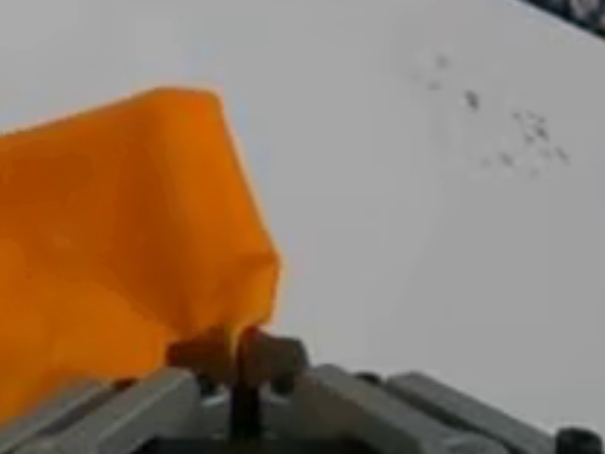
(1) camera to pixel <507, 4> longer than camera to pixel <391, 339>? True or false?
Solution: True
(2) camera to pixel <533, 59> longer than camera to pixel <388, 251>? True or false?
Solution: True
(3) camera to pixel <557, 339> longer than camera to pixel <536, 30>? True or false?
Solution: False
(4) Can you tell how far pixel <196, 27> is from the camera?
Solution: It's 45.7 cm away.
